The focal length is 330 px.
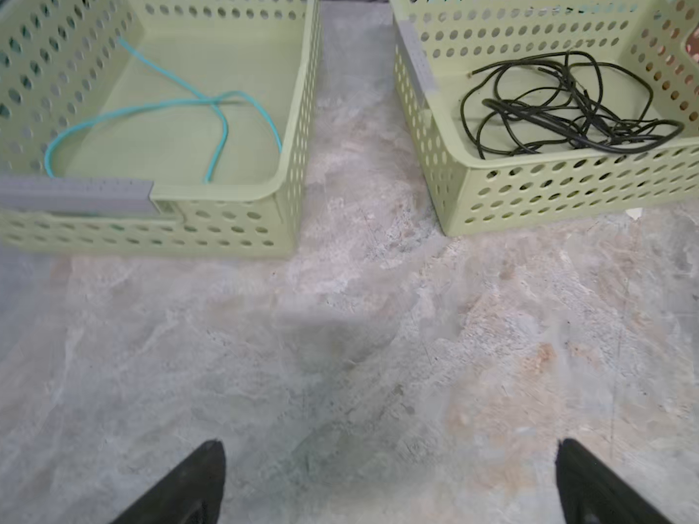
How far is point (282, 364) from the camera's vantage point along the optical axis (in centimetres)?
21.9

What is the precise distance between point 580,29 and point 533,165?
0.257 m

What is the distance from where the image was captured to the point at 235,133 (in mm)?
310

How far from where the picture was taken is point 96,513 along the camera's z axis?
0.189 meters

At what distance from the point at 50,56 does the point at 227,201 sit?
230mm

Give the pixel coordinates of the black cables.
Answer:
(570, 113)

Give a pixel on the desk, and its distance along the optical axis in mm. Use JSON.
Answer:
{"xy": [383, 347], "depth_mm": 219}

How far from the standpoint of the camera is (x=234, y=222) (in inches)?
8.44

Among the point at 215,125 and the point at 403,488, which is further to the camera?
the point at 215,125

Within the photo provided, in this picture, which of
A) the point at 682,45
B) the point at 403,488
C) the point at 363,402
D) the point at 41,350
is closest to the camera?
the point at 403,488

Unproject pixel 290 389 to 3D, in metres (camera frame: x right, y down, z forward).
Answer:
(-0.036, 0.075, 0.211)

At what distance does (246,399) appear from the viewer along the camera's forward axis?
0.210m

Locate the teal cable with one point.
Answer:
[208,101]

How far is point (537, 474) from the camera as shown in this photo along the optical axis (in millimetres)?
179

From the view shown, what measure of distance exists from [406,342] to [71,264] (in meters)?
0.242

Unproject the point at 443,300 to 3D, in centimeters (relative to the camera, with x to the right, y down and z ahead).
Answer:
(6.9, 2.7, 23.2)

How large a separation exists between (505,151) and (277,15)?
0.277m

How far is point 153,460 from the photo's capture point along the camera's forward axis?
0.652ft

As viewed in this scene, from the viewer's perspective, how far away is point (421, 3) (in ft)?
0.963

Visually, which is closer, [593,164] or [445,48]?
[593,164]
